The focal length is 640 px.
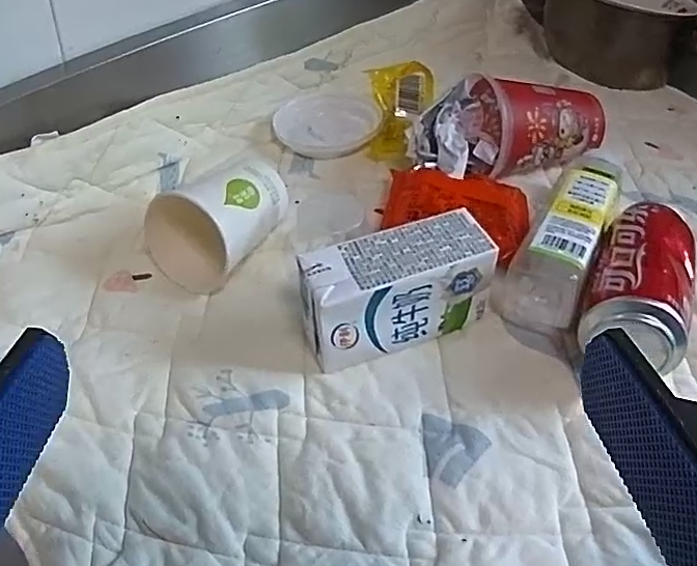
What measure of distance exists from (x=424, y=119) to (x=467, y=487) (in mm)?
273

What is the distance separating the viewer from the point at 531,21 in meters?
0.726

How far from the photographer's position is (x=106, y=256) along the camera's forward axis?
43.7 centimetres

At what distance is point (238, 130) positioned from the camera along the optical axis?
541mm

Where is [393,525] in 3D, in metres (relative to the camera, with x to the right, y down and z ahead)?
(0.023, 0.122, 0.304)

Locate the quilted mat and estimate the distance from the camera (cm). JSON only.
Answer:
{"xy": [319, 481], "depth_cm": 32.1}

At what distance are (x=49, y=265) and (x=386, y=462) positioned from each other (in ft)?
0.889

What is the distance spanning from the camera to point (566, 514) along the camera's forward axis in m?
0.302

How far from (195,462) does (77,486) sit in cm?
6.6

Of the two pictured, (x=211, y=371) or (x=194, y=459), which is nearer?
(x=194, y=459)

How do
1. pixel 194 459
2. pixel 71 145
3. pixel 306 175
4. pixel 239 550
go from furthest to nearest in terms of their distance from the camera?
pixel 306 175 → pixel 71 145 → pixel 194 459 → pixel 239 550

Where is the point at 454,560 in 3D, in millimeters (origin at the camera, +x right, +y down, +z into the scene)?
(51, 137, 289)

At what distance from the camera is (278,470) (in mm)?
327

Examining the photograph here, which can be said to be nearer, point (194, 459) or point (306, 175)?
point (194, 459)

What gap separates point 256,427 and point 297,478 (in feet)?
0.129

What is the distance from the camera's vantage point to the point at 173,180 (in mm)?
504

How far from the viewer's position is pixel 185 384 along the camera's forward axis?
14.34 inches

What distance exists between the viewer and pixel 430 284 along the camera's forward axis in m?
0.350
